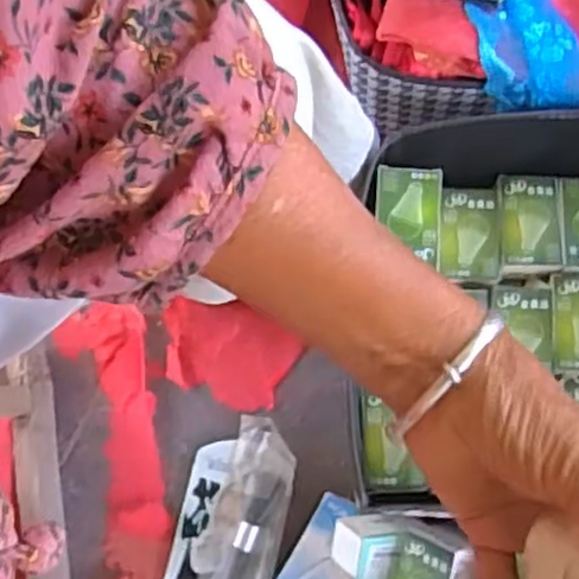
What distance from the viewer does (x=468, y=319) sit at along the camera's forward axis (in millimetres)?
285

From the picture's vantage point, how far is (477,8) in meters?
0.577

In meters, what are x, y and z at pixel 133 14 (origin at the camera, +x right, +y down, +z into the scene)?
(-0.051, -0.091, 0.256)

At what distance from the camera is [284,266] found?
0.930 feet

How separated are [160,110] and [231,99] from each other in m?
0.023

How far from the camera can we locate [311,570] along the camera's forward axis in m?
0.685

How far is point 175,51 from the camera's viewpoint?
264 millimetres

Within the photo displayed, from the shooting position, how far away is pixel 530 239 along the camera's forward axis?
0.651 meters

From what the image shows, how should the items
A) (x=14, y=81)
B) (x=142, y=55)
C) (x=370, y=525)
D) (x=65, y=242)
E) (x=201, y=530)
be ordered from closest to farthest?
1. (x=14, y=81)
2. (x=142, y=55)
3. (x=65, y=242)
4. (x=370, y=525)
5. (x=201, y=530)

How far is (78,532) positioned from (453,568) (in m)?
0.334

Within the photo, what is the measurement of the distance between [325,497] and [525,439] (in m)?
0.459

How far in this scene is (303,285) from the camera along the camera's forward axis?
285 mm

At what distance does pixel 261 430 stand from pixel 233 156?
493 mm

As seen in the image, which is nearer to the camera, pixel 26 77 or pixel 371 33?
pixel 26 77

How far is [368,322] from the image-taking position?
0.285m

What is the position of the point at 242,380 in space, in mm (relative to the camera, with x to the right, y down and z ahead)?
(-43, 84, 757)

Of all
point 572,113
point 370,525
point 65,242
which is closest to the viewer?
point 65,242

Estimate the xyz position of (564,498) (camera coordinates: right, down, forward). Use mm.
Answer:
(88, 67, 254)

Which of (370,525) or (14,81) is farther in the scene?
(370,525)

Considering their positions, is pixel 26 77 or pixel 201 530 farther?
pixel 201 530

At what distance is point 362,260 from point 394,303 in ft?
0.064

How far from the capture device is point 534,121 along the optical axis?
23.30 inches

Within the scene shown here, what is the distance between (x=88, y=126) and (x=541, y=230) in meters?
0.479
